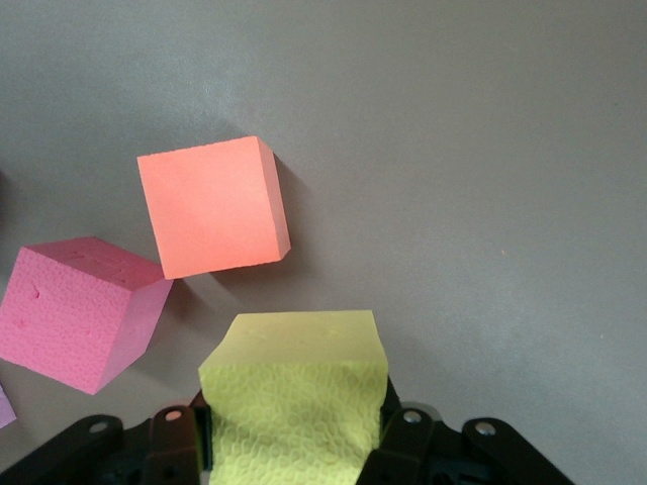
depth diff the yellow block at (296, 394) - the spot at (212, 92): -119 millimetres
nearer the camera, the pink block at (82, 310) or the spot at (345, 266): The pink block at (82, 310)
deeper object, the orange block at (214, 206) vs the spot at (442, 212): The spot at (442, 212)
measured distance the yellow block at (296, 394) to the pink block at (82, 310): 135 millimetres
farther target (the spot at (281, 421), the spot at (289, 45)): The spot at (289, 45)
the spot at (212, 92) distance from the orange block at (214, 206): 95 millimetres
